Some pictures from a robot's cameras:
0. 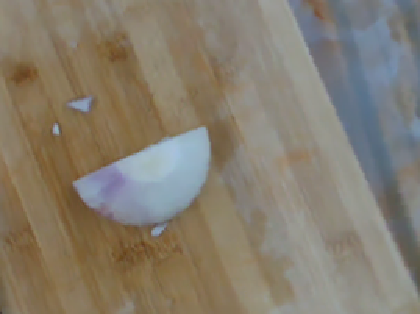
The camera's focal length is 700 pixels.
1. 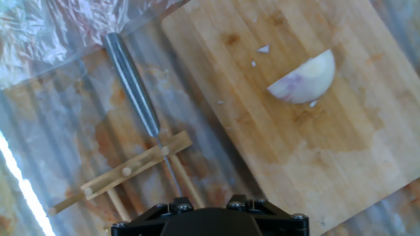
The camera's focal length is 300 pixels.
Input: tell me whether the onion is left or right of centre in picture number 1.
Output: right
